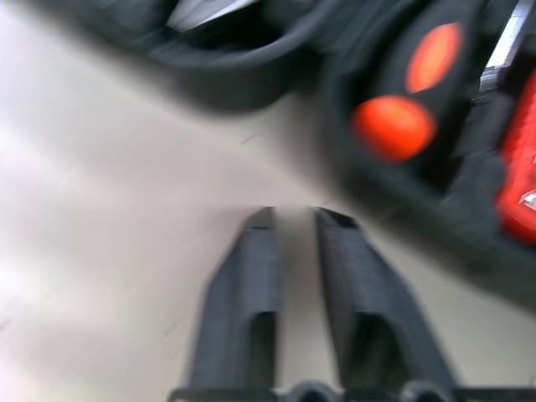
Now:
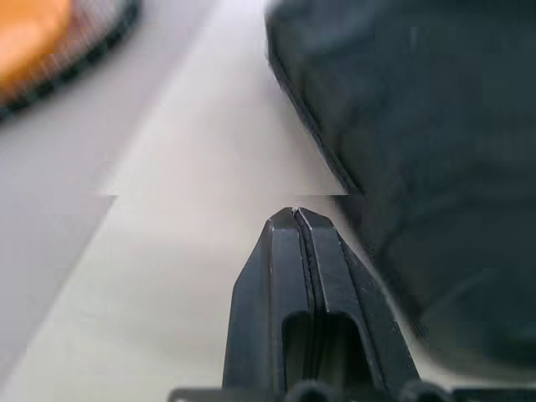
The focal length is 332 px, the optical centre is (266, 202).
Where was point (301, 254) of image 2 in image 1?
on the gripper
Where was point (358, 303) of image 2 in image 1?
on the gripper
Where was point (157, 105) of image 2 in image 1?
out of view
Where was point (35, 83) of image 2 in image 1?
out of view
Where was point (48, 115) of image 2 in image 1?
out of view
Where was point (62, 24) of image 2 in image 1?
out of view
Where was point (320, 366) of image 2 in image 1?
on the gripper
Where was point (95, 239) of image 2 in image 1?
out of view
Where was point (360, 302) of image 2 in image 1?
on the gripper
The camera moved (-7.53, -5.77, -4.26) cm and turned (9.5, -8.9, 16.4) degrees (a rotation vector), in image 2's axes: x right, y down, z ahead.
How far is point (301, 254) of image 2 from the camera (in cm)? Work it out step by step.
Match in image 1: it moves with the camera, so can't triangulate
Estimated depth ≈ 7.0 cm
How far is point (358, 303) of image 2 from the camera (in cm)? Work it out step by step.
Match in image 1: it moves with the camera, so can't triangulate
Estimated depth ≈ 6.2 cm
